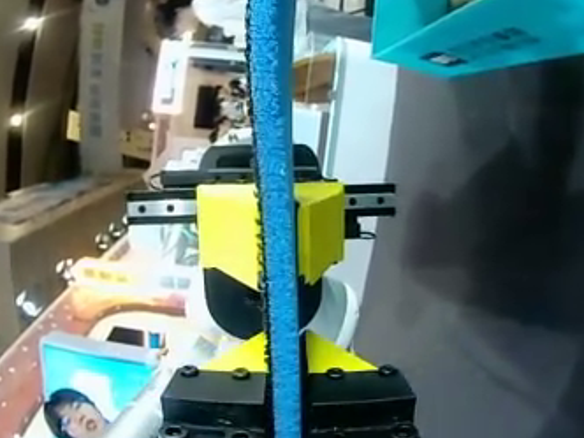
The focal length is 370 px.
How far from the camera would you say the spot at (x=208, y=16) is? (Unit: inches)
About 61.5 inches
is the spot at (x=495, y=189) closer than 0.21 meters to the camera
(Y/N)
N
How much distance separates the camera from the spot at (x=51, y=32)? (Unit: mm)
About 4999 millimeters
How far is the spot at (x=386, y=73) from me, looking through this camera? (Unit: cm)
About 123.4 centimeters
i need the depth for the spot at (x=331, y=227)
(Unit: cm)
About 10.2 centimeters
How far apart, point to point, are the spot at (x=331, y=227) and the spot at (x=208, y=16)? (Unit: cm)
About 180.2 centimeters
